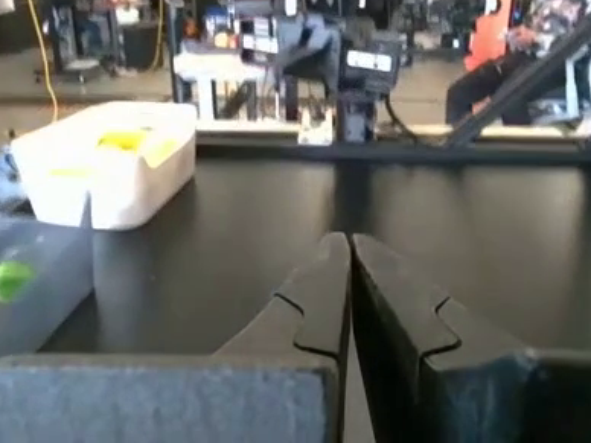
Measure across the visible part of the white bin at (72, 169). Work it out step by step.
Actual size ≈ 19.0 cm
Edge pixels: (17, 165), (194, 165)
Size in pixels = 194 - 17 = 177 px
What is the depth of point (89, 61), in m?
4.237
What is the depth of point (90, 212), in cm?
38.2
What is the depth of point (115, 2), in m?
4.079
